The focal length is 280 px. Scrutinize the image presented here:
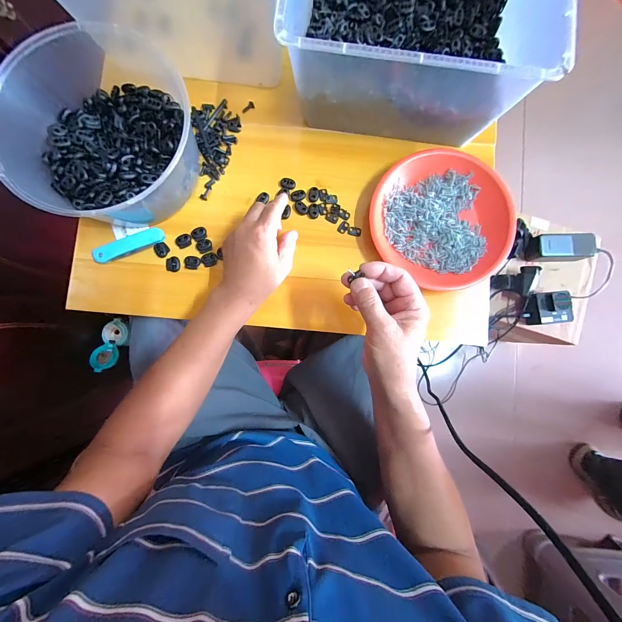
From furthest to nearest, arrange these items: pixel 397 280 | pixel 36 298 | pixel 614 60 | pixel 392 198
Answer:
pixel 614 60 > pixel 36 298 > pixel 392 198 > pixel 397 280

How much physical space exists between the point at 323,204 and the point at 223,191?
0.15m

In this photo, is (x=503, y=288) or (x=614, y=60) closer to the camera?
(x=503, y=288)

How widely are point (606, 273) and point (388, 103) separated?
674 millimetres

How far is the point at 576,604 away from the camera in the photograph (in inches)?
27.51

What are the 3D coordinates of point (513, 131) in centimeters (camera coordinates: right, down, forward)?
(68.7, -60.8, 95.5)

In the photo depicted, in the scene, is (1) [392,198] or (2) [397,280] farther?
(1) [392,198]

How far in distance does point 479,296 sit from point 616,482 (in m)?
0.67

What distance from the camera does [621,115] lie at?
3.767 ft

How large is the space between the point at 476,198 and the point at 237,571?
49.9cm

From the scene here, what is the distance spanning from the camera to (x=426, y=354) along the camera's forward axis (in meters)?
0.89

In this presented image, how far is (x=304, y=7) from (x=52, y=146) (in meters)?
0.38

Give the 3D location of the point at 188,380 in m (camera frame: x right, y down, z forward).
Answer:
(-0.143, 0.081, 0.330)

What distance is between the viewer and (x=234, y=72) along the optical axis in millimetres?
428

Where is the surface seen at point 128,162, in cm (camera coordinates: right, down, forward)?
(-24.0, -19.5, 37.2)

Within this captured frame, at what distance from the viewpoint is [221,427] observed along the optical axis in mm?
437

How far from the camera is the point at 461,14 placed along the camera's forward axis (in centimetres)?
39.4

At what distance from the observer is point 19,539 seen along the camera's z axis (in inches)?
7.70

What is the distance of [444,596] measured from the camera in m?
0.22

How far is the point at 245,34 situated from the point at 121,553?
621mm

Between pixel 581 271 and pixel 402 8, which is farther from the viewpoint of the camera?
pixel 581 271

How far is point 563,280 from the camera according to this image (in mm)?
712

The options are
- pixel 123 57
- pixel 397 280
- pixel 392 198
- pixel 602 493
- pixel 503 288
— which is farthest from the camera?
pixel 602 493
